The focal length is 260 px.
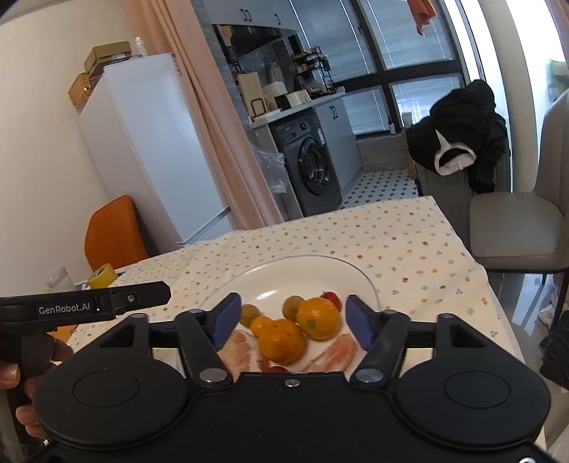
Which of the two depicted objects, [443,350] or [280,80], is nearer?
[443,350]

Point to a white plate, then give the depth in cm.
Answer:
(277, 281), 31.2 cm

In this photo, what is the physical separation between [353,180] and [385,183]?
1.033ft

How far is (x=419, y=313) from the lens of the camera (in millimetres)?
219

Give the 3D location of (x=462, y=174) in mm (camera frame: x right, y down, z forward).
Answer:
(675, -241, 880)

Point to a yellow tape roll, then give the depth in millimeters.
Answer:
[103, 275], 522 millimeters

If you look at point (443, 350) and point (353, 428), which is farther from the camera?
point (443, 350)

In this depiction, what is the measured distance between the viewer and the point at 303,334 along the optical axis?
0.227 metres

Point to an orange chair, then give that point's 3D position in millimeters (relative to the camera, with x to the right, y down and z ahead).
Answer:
(113, 231), at (-865, -20, 1076)

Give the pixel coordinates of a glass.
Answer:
(58, 281)

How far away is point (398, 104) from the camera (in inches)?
88.01

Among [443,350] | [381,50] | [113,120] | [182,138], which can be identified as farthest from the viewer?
[381,50]

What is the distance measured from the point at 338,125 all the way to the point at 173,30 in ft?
5.465

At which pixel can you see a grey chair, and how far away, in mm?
(515, 228), 639 mm

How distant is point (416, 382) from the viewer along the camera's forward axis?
50mm

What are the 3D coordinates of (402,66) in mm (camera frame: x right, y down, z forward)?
(1029, -1582, 1969)

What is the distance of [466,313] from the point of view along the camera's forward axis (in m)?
0.197

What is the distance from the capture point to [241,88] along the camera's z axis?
145.2 centimetres

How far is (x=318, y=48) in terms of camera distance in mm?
2190

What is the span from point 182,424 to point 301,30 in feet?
10.058

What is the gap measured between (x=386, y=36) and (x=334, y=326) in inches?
105.19

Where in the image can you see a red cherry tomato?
(331, 299)

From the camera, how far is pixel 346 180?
2.351 m
